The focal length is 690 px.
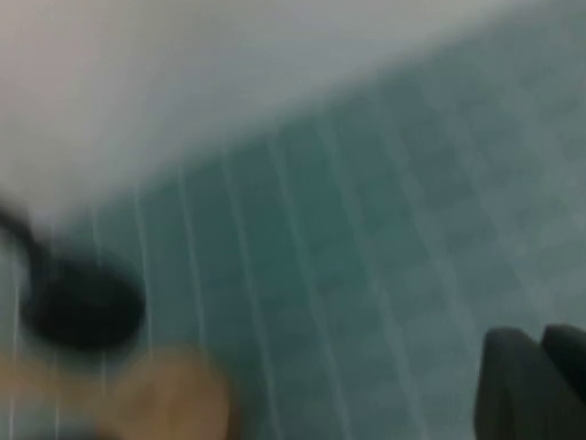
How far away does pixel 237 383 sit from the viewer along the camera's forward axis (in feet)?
1.321

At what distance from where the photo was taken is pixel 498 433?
0.089 metres

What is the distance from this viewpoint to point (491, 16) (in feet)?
1.471

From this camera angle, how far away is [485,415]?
0.356 ft

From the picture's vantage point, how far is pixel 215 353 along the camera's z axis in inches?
16.52

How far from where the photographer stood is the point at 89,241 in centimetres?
51.7

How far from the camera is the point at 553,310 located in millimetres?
349

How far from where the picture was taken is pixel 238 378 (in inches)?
15.91
